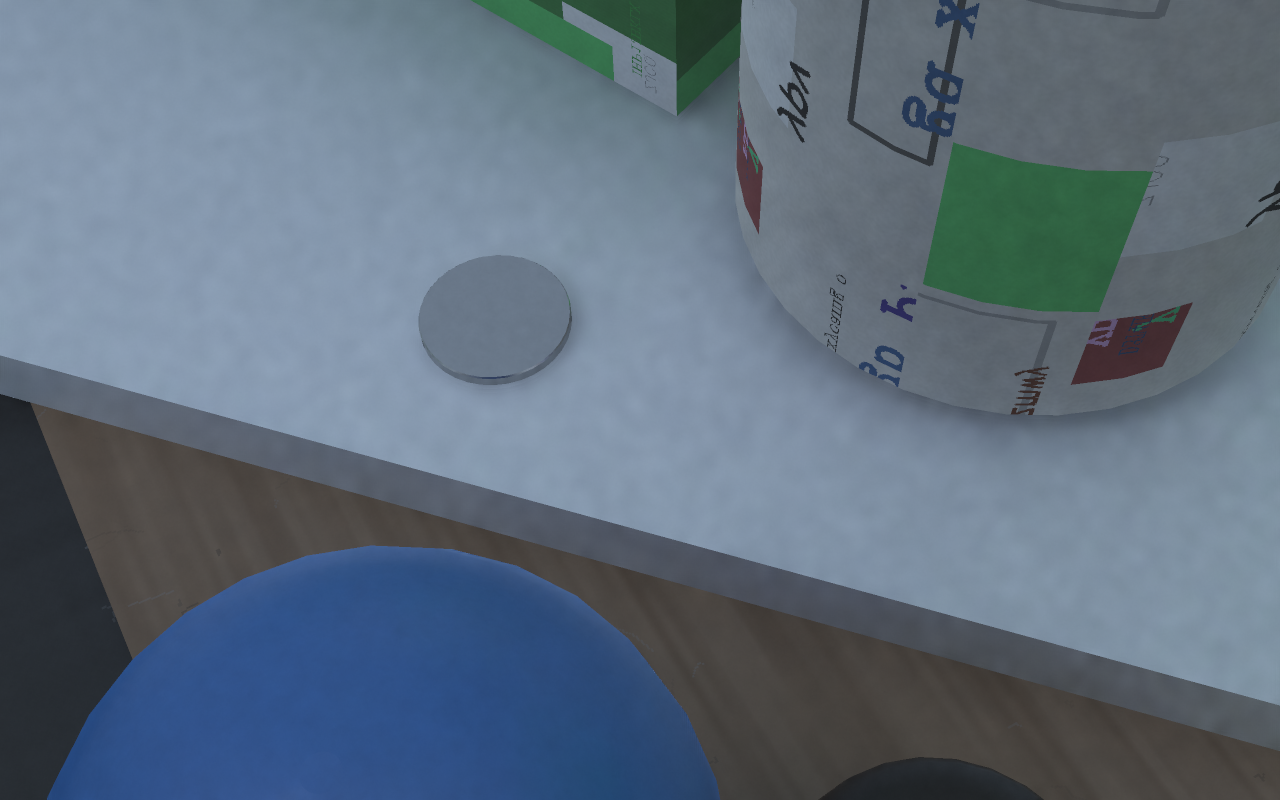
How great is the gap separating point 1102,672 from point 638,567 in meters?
0.065

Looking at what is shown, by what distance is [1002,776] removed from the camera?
0.561ft

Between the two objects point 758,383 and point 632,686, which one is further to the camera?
point 758,383

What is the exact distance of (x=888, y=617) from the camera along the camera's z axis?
0.676 ft

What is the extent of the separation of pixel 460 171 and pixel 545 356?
41 mm

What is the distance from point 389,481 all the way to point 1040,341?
94 millimetres

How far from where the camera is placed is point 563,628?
149mm

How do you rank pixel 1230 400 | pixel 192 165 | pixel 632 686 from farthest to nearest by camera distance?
pixel 192 165
pixel 1230 400
pixel 632 686

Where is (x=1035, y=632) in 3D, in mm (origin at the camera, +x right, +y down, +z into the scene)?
(52, 31, 198)

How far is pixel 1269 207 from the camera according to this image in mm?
180

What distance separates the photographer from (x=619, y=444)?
216 mm

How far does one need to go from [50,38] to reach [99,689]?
120 mm

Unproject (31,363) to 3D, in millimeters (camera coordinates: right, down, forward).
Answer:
(-92, -5, 226)

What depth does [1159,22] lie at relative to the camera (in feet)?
0.487

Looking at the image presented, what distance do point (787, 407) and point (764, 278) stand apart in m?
0.020

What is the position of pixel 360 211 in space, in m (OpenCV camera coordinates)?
(-0.045, -0.030, 0.241)

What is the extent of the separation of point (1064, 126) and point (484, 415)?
9.4 cm

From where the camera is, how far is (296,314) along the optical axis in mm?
230

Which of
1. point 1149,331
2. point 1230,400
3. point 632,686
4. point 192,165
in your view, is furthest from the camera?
point 192,165

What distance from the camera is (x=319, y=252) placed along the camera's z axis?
9.30 inches

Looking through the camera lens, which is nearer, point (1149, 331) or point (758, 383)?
point (1149, 331)

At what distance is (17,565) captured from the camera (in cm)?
22.3
